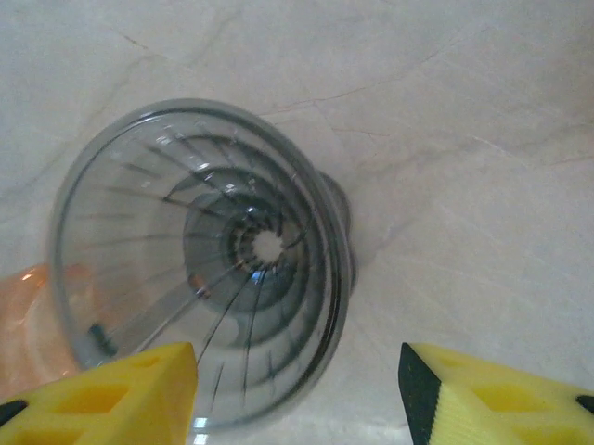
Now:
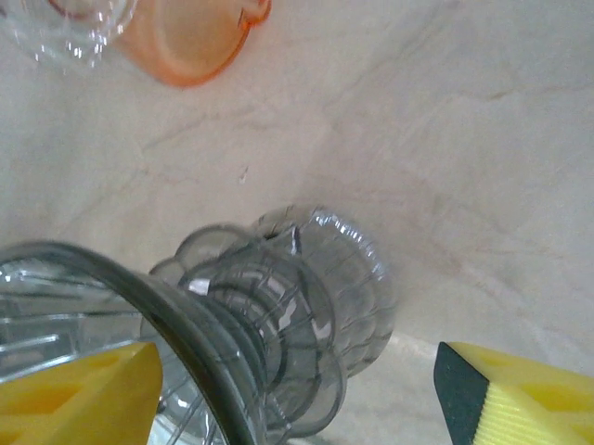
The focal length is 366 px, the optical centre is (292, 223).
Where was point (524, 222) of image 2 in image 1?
out of view
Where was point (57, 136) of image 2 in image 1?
out of view
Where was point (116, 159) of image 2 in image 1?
out of view
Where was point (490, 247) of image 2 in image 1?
out of view
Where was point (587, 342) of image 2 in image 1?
out of view
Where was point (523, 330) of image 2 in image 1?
out of view
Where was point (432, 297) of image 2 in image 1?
out of view
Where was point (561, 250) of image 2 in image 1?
out of view
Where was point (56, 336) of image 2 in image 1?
moved
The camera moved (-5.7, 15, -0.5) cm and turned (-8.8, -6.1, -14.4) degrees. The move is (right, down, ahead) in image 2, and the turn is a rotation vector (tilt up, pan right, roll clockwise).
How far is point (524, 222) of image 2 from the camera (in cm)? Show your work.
In image 1: out of view, so can't triangulate
Depth ≈ 19.1 cm
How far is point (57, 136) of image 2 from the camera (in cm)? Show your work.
In image 1: out of view, so can't triangulate
Depth ≈ 32.6 cm
